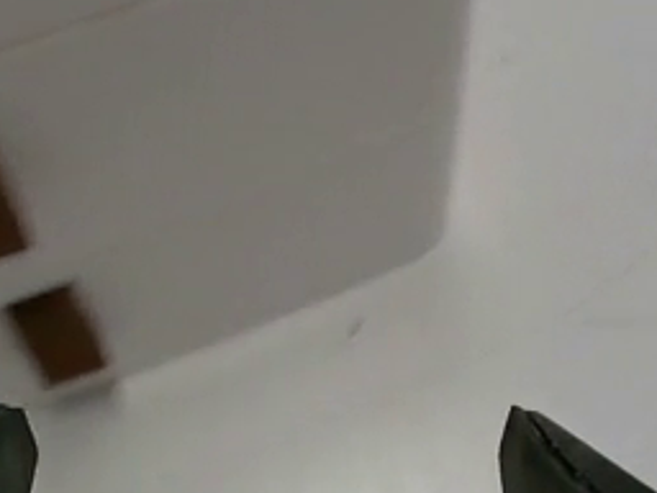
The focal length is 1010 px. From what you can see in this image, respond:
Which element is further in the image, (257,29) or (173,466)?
(173,466)

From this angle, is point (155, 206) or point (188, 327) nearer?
point (155, 206)

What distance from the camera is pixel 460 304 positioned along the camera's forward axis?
0.33 metres

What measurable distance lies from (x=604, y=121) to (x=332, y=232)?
0.12 meters

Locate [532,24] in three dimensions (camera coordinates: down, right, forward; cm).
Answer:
(-8.4, 7.7, 39.1)

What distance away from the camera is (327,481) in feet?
0.99

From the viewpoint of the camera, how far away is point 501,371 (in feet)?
1.04

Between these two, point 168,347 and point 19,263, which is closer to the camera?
point 19,263

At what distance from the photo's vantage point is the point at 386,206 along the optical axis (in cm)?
30.1

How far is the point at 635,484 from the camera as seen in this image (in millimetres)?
113

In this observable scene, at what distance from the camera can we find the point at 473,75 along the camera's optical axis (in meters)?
0.38

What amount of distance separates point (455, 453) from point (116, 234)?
12.3 cm

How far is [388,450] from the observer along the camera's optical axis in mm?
307

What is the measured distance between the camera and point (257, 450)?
0.31 metres

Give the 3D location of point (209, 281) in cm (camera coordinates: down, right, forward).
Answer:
(1.0, -3.5, 29.6)

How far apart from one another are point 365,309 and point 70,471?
0.11 metres

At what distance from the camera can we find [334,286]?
1.075ft

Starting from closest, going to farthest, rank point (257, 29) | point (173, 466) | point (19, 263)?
1. point (257, 29)
2. point (19, 263)
3. point (173, 466)

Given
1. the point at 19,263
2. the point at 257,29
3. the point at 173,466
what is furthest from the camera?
the point at 173,466

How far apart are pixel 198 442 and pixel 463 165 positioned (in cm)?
13.4

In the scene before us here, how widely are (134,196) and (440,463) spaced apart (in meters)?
0.12

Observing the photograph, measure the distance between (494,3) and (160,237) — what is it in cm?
18.9

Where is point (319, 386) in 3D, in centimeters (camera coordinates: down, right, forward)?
(4.5, -0.3, 31.9)
